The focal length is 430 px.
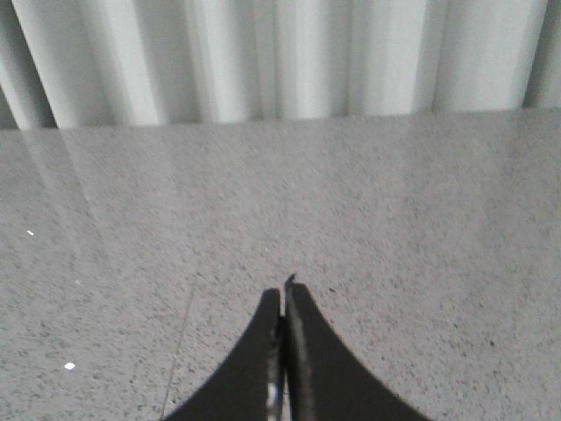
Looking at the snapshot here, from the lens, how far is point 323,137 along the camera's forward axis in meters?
0.619

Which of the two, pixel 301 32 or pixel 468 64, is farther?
pixel 468 64

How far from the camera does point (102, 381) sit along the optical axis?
0.314 meters

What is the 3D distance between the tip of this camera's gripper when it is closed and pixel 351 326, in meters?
0.243

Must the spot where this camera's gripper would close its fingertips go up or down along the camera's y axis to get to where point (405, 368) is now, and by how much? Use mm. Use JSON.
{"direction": "down", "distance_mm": 89}

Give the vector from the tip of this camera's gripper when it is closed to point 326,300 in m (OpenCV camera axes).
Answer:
(0.038, 0.053, 0.251)

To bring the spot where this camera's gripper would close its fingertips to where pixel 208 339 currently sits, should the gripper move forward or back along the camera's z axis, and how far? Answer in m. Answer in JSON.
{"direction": "forward", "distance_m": 0.223}

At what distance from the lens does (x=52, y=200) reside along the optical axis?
1.693 ft

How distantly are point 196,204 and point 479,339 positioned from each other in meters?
0.312

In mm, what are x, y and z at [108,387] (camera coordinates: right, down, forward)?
(-121, 133, 311)

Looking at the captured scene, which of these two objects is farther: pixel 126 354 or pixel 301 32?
pixel 301 32

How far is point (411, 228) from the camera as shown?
0.440m

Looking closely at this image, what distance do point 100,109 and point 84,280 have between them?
0.382 metres

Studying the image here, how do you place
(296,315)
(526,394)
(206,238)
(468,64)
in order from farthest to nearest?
1. (468,64)
2. (206,238)
3. (526,394)
4. (296,315)

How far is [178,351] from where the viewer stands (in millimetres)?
332

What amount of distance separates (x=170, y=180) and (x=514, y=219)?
391 mm

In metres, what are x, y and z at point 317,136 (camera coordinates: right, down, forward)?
(0.058, -0.092, 0.622)

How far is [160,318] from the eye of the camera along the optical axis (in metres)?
0.359

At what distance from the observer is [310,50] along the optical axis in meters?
0.620

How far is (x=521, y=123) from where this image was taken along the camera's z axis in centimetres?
62.6

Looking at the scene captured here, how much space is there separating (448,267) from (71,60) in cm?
58.2

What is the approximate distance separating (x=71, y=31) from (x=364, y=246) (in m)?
0.513

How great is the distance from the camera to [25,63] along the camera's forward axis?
644mm

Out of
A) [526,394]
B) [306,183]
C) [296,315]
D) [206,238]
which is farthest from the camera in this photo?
[306,183]

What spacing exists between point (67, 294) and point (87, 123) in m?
0.385

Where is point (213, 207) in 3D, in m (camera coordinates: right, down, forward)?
(-0.073, 0.008, 0.487)

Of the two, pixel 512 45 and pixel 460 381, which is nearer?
pixel 460 381
